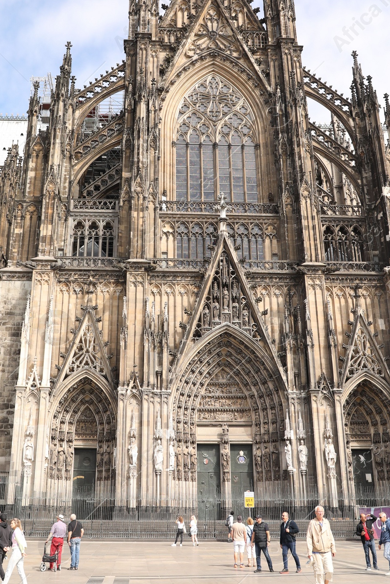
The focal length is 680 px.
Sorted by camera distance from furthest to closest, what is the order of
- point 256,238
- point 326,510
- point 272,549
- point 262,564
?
point 256,238, point 326,510, point 272,549, point 262,564

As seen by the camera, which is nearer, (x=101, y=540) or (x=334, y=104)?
(x=101, y=540)

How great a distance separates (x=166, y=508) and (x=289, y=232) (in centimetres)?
1275

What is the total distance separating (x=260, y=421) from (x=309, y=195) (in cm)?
1007

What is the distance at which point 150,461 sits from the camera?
26.8m

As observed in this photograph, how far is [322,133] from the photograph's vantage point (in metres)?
33.2

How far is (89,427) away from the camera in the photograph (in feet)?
94.0

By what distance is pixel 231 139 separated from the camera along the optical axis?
33.6 metres

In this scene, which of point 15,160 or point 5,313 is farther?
point 15,160

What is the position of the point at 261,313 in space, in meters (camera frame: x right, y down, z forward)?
(2.85, 0.86, 29.60)

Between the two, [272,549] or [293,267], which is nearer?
[272,549]

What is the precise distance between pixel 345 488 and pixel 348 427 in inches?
127

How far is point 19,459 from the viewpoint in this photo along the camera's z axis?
26273 mm

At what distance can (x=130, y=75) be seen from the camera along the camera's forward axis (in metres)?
32.8

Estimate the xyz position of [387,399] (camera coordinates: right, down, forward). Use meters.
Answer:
(7.83, 4.33, 28.93)

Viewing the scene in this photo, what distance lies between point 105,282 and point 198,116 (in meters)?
10.4

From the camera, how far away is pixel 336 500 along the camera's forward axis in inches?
1051

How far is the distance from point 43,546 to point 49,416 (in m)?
6.72

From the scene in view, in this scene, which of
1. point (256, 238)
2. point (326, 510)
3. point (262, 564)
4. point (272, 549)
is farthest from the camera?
point (256, 238)

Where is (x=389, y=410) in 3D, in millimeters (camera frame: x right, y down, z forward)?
(7940, 4772, 29014)

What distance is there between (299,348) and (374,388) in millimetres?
3480

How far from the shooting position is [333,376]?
28.3 meters

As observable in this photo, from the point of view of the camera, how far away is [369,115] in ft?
108
